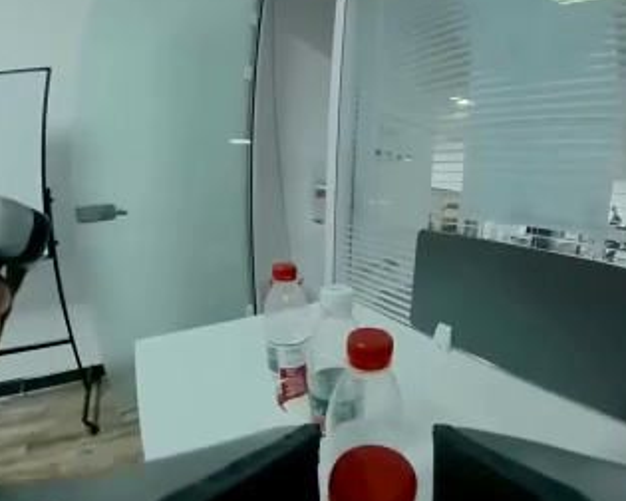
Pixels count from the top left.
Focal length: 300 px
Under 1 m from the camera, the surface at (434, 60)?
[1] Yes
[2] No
[1]
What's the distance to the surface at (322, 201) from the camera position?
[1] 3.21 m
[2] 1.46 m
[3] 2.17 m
[3]
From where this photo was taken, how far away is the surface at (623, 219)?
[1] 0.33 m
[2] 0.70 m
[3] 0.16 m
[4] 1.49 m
[1]
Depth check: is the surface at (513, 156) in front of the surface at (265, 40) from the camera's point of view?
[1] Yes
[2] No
[1]
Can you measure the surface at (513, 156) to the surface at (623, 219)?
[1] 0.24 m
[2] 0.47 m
[1]
